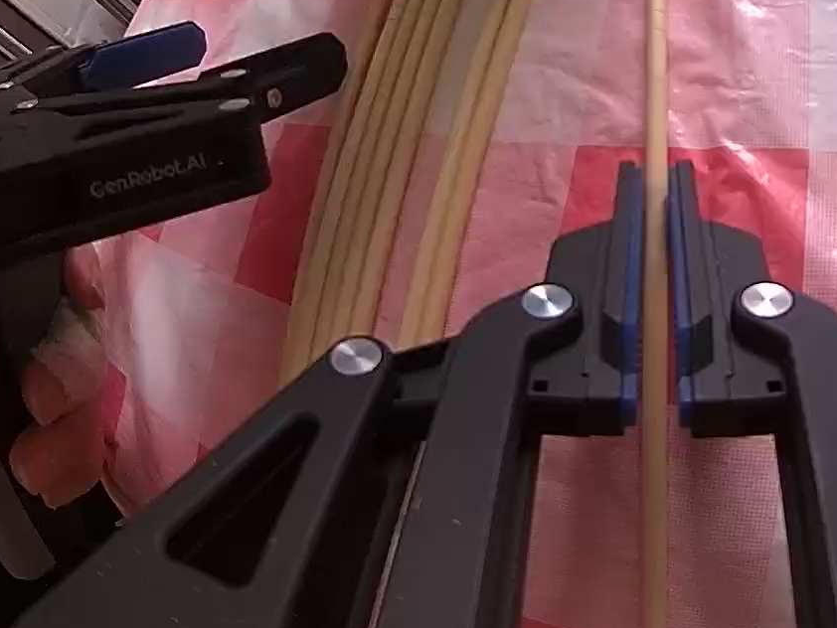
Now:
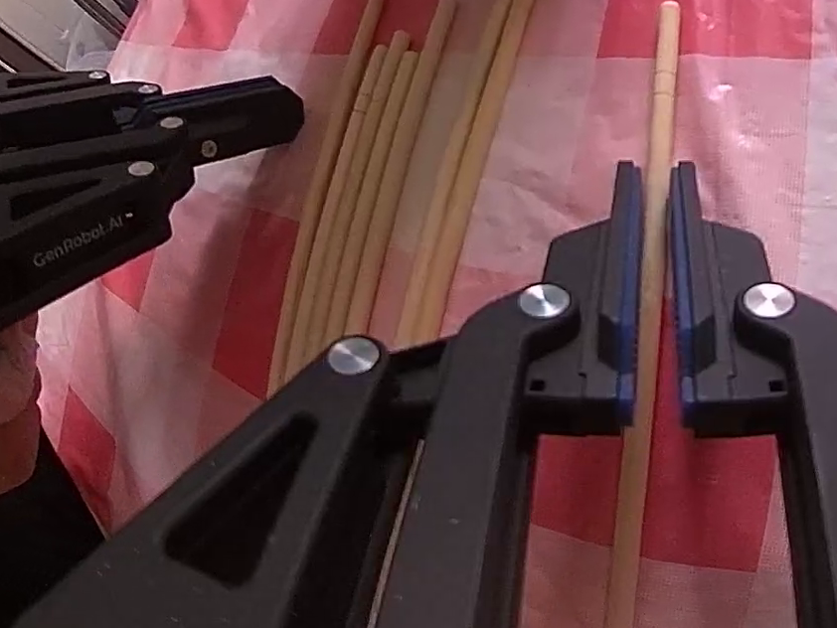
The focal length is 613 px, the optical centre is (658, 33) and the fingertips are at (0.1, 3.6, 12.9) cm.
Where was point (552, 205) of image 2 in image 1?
[579, 79]
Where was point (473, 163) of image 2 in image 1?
[504, 54]
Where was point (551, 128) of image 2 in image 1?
[577, 16]
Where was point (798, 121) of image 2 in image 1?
out of view
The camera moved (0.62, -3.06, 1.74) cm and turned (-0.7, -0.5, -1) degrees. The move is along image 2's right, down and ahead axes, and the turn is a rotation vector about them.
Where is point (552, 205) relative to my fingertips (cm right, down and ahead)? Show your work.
In image 1: (579, 79)
Lens distortion: small
With the camera's turn undone = (579, 79) rotated by (0.7, 0.5, 1) degrees = (584, 70)
Parallax in y = 70 − 205 = -135 px
Pixels from centre = 70 − 33 = 37 px
Depth = (focal length × move down − pixels from centre × move ahead) / parallax = (613 × (-3.06) − 37 × 1.74) / (-135) = (-1875.78 − 64.38) / (-135) = -1940.16 / (-135) = 14.4 cm
Right of the camera ≈ -2.6 cm
Down from the camera ≈ 4.2 cm
From the fingertips = (right, down, depth) − fingertips = (-2.6, 4.2, 14.4) − (0.1, 3.6, 12.9) = (-2.7, 0.6, 1.5) cm
Between the fingers? maybe
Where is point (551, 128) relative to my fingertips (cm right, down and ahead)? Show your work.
In image 1: (577, 16)
Lens distortion: small
With the camera's turn undone = (577, 16) rotated by (0.7, 0.5, 1) degrees = (583, 7)
Parallax in y = 7 − 128 = -121 px
Pixels from centre = 7 − 33 = -26 px
Depth = (focal length × move down − pixels from centre × move ahead) / parallax = (613 × (-3.06) − (-26) × 1.74) / (-121) = (-1875.78 − (-45.24)) / (-121) = -1830.54 / (-121) = 15.1 cm
Right of the camera = (x − centre x) × depth / focal length = (551 − 658) × 15.1 / 613 = -2.6 cm
Down from the camera = (y − centre y) × depth / focal length = (128 − 33) × 15.1 / 613 = 2.3 cm
From the fingertips = (right, down, depth) − fingertips = (-2.6, 2.3, 15.1) − (0.1, 3.6, 12.9) = (-2.7, -1.3, 2.2) cm
Between the fingers? no
